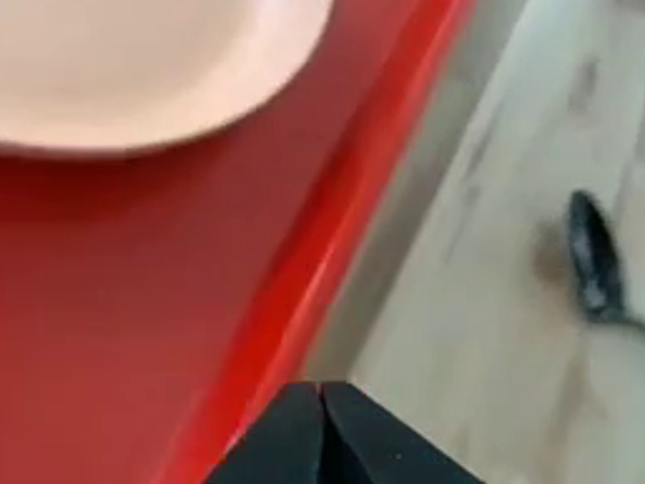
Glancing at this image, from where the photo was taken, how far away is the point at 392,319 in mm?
327

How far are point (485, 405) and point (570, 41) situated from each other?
0.24 meters

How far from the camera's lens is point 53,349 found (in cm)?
25.1

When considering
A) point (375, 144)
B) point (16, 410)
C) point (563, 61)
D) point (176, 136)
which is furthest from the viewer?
point (563, 61)

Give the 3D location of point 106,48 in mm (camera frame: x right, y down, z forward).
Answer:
(-80, -71, 298)

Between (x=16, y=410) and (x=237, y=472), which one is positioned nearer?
(x=237, y=472)

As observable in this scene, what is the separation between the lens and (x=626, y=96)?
48.0cm

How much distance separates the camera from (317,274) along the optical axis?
0.978ft

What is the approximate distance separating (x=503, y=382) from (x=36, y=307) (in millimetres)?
192

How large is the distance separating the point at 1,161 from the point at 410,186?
0.17m

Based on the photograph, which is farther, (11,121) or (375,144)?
(375,144)

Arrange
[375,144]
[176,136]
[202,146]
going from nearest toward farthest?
[176,136]
[202,146]
[375,144]

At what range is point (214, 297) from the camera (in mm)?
288

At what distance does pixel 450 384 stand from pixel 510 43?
207mm

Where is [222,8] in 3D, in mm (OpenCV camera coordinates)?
(-41, -95, 333)

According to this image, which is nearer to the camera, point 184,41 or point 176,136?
point 176,136

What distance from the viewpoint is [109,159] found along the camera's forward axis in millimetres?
291

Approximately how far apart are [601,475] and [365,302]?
0.13 meters

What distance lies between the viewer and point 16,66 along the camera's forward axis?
276mm

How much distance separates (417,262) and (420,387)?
0.182 feet

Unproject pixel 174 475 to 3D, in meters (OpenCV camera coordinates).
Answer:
(-0.047, 0.074, 0.252)

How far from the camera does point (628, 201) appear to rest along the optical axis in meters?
0.44

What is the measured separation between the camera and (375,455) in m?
0.08
